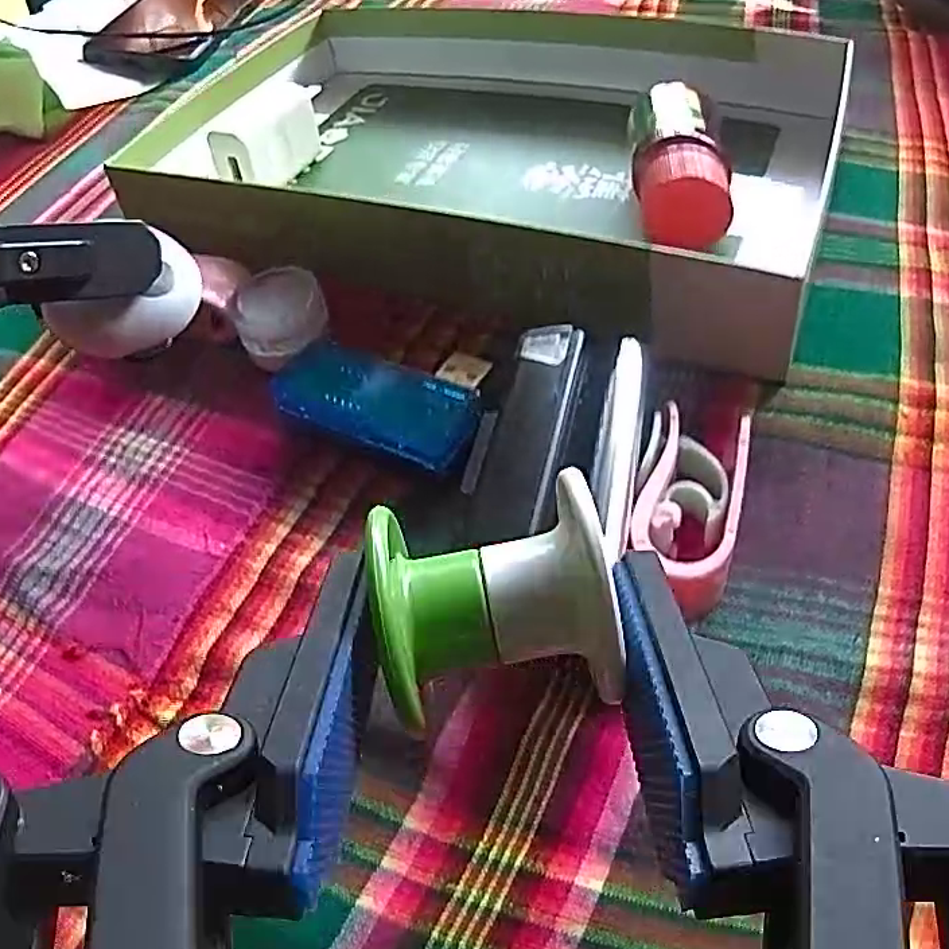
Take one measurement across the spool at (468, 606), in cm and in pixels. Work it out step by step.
Actual size ≈ 3.0 cm
Opposite edges: (375, 622), (611, 582)
Size in the image = √((611 − 375)² + (622 − 582)²) = 239 px
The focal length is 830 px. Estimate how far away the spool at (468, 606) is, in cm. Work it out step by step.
Depth = focal length × actual size / size in the image = 830 × 3.0 / 239 = 10.4 cm
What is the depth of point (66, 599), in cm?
18.4
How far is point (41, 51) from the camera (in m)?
0.378
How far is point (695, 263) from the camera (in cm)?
19.2
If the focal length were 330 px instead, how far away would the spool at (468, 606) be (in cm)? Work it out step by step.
Depth = focal length × actual size / size in the image = 330 × 3.0 / 239 = 4.1 cm
